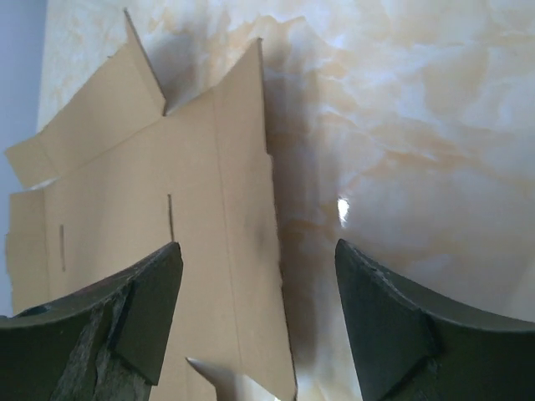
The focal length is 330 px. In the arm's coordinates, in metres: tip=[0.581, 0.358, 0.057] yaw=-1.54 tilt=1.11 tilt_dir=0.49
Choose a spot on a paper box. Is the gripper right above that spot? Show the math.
Paper box: at (201, 167)
Going straight down, the gripper lands at: (294, 244)
Error right in the picture ≈ -0.076 m
Error up in the picture ≈ 0.048 m
Picture right, in the arm's axes = (cos(yaw), sin(yaw)) = (cos(-1.54), sin(-1.54)) = (0.031, -1.000)
Picture up, in the arm's axes = (-sin(yaw), cos(yaw)) = (1.000, 0.031)
Move = error right * picture right + error up * picture up = -0.076 * (0.031, -1.000) + 0.048 * (1.000, 0.031) = (0.046, 0.077) m
Target = tip + move = (0.581, 0.358) + (0.046, 0.077) = (0.627, 0.435) m
Length of the move = sqrt(0.046^2 + 0.077^2) = 0.090 m
Lined up (within 0.02 m)? 0.090 >= 0.02, so no
